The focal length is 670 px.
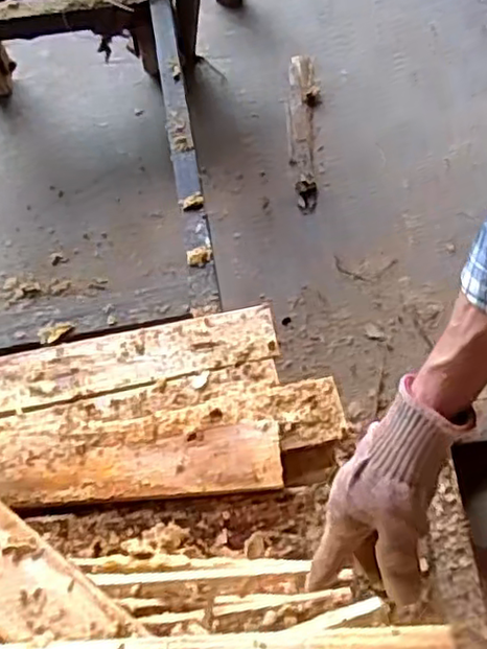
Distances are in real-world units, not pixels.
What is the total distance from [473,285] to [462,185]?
85.2 cm

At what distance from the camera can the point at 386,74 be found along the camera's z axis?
1.391m

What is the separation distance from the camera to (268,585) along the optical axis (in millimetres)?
682

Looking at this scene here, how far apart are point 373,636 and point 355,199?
827 millimetres

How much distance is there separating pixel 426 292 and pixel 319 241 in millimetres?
210

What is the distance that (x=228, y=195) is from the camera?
1.248 meters

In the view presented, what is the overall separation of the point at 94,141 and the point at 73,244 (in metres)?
0.241

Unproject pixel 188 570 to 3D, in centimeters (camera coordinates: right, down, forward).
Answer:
(-5.0, 23.1, 71.7)

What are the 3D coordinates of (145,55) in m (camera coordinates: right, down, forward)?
(-0.212, -0.579, 1.386)

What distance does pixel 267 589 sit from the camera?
68.1 centimetres

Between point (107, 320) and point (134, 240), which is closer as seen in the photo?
point (107, 320)

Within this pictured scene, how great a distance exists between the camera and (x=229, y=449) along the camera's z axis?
2.551 feet

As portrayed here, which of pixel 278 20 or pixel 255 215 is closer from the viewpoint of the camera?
pixel 255 215

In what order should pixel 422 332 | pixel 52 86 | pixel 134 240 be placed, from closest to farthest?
pixel 422 332 < pixel 134 240 < pixel 52 86

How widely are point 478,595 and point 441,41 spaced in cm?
114.4

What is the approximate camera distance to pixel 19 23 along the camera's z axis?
1251mm

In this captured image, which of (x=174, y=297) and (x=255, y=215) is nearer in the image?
(x=174, y=297)

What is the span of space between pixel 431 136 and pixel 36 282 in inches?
31.41

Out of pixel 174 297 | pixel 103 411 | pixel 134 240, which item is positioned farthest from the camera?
pixel 134 240

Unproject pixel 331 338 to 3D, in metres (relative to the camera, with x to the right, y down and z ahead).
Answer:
(0.146, 0.017, 1.109)

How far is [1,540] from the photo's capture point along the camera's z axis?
2.216 feet

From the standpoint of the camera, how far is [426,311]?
3.650 ft

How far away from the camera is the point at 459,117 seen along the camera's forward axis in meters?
1.293
